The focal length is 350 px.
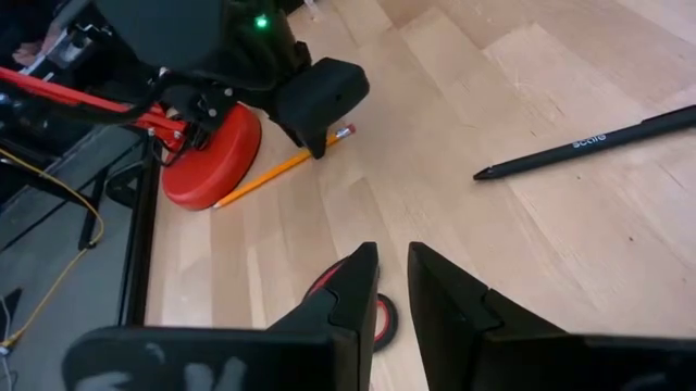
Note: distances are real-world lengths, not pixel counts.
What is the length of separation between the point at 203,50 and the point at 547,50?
0.26 meters

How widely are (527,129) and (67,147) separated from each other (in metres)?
4.46

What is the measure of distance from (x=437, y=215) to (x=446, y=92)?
12.0 cm

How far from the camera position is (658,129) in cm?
20.9

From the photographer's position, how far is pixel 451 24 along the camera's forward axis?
1.150 ft

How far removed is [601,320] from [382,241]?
0.477ft

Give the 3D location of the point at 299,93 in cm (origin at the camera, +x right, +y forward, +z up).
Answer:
(-3.6, 24.9, 7.5)

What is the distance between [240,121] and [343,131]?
0.14m

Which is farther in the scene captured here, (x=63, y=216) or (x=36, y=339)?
(x=63, y=216)

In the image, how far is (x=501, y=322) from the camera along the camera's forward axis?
0.06m

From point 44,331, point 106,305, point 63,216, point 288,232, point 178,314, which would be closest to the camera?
point 288,232

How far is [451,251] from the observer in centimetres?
24.5

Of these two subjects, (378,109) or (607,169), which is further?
(378,109)

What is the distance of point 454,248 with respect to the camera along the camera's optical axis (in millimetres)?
245

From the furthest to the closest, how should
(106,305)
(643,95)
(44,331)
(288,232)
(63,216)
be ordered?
(63,216)
(44,331)
(106,305)
(288,232)
(643,95)

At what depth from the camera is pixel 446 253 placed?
24.6 centimetres

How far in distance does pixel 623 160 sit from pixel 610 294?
0.09m

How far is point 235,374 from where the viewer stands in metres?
0.04

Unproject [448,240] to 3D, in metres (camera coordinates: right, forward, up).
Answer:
(0.069, 0.249, -0.029)

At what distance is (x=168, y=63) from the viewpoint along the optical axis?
0.19m

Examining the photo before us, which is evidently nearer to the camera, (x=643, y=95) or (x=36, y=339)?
(x=643, y=95)

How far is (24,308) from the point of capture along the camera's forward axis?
2.53 metres

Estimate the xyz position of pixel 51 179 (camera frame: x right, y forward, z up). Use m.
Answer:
(-2.116, 2.460, 0.138)
